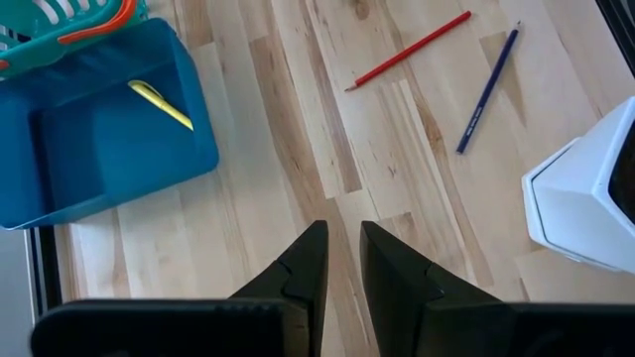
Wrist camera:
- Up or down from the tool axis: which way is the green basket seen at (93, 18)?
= up
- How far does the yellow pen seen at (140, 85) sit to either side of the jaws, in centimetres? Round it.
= 25 to the left
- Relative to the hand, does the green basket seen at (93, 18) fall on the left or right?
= left
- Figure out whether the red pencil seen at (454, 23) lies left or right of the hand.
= right
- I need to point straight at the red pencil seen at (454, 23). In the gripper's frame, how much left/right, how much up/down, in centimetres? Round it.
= 15 to the right, 10 up
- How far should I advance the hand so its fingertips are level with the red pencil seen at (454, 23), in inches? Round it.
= 13
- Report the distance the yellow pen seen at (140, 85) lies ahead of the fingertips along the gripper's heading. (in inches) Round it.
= 14
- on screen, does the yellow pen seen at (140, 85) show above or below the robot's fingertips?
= above
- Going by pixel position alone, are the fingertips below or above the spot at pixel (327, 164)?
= below
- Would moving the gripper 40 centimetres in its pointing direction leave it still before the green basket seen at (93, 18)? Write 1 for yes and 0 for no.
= 0
